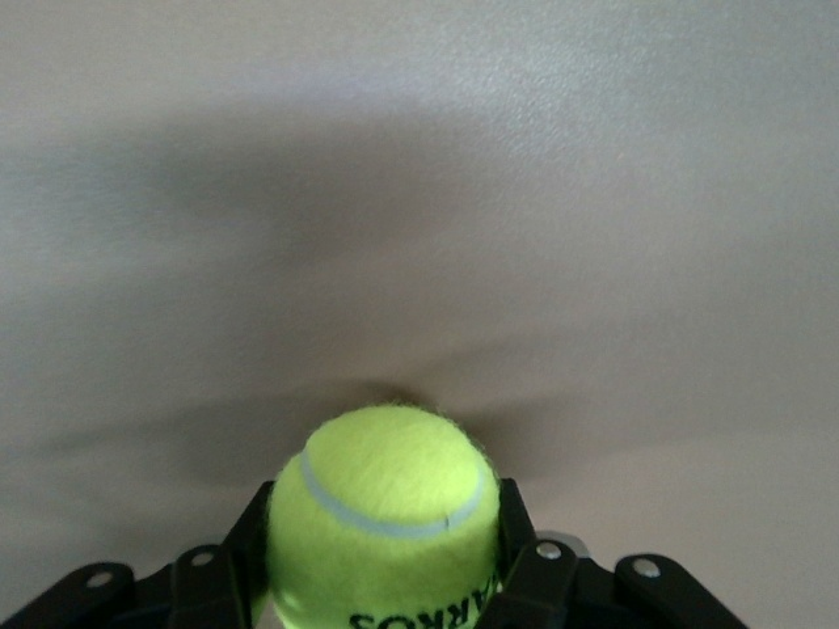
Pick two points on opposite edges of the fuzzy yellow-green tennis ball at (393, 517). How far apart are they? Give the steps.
Actual size: about 5.5 cm
Opposite edges: (269, 517), (497, 517)
Size in pixels = 497 - 269 = 228 px
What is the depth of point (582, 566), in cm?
11.3
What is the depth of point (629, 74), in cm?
13.8
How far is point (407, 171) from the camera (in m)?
0.144
